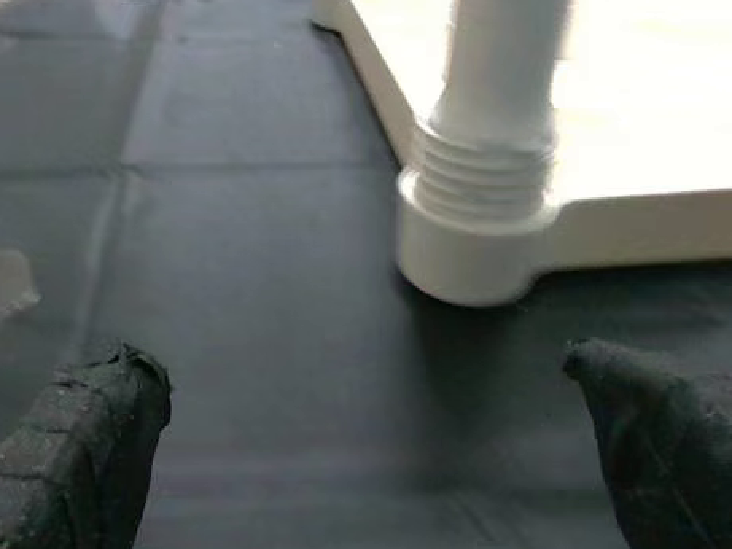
Q1. Report the point-to-point distance between point 416,296 and point 618,506. Use meters.
A1. about 0.17 metres

Q2. Please determine how far apart point 260,404 and the corner socket @ 482,214 are. Use meters.
A2. about 0.10 metres

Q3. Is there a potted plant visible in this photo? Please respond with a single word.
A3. No

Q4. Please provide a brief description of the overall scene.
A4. A white structure with a flat base and an upright post at its corner rests on a dark, creased covering. Two gripper fingers with a black, wrinkled covering extend into view from the lower left and lower right. Bright light falls across the white base, and the image is somewhat blurred.

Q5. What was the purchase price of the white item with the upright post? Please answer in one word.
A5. Unknown

